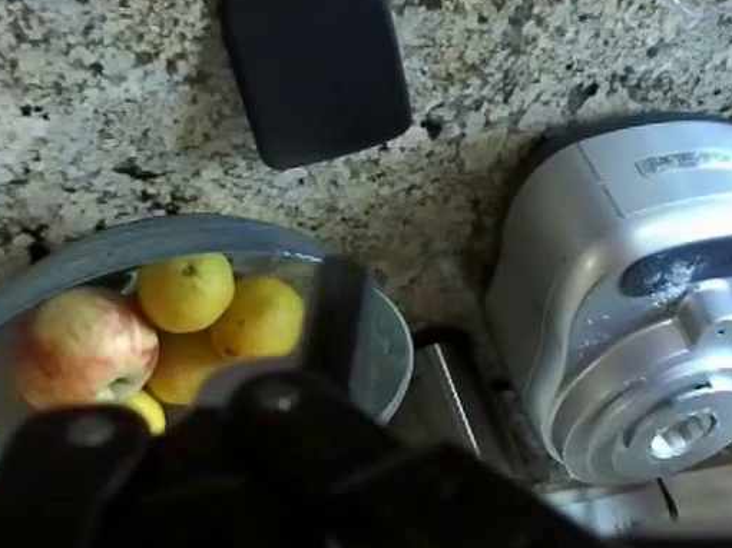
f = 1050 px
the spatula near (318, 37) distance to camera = 23 inches.
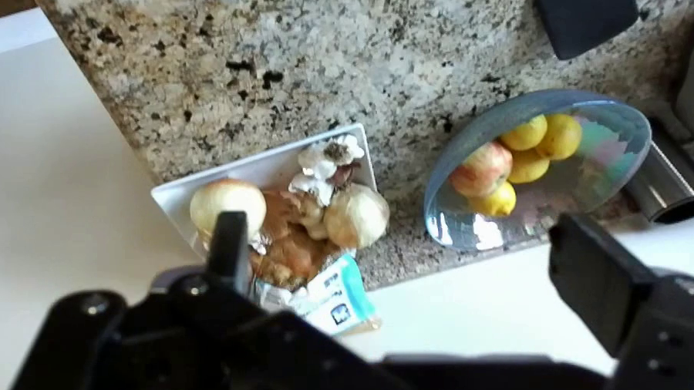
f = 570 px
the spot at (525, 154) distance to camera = 31 inches.
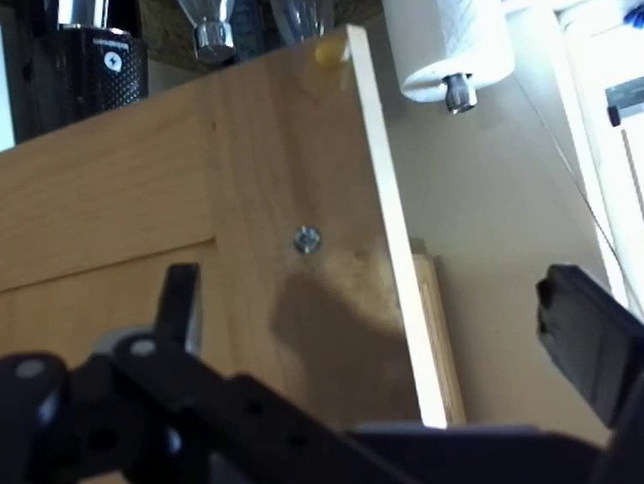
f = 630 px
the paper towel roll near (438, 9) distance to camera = 30 inches.
